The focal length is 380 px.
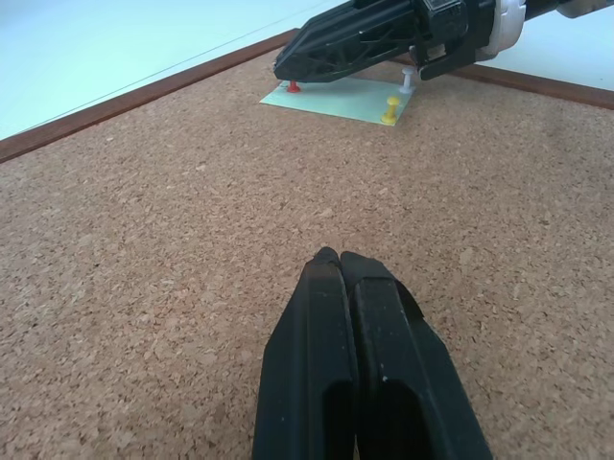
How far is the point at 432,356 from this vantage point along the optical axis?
0.213ft

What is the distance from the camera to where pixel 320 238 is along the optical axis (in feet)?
0.419

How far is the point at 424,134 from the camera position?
0.175 m

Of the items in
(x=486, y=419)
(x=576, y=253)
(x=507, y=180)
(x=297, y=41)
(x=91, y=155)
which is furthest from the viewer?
(x=297, y=41)

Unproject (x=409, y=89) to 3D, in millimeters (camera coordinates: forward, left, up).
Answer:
(209, -56, 80)

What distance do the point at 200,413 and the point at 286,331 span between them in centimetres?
3.4

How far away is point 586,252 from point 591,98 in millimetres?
120

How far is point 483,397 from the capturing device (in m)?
0.088

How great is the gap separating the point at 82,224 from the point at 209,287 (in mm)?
61

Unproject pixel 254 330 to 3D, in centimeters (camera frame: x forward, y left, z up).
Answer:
(10.3, 1.4, -2.7)

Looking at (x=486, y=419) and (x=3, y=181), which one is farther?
(x=3, y=181)

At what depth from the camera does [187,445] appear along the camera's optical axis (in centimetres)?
8.3

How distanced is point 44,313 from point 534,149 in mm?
194

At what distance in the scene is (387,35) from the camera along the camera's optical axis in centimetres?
17.9

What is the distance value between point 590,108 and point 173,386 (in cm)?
22.6

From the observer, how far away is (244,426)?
0.280 feet

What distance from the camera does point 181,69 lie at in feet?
0.946

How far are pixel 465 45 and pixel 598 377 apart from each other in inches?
5.99

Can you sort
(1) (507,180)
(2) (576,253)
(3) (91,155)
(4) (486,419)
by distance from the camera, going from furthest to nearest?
(3) (91,155) > (1) (507,180) > (2) (576,253) > (4) (486,419)

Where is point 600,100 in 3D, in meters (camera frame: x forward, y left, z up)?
(0.190, -0.149, 0.068)

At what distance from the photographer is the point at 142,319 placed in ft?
0.349

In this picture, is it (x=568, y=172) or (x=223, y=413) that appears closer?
(x=223, y=413)

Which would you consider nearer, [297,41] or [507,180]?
[507,180]
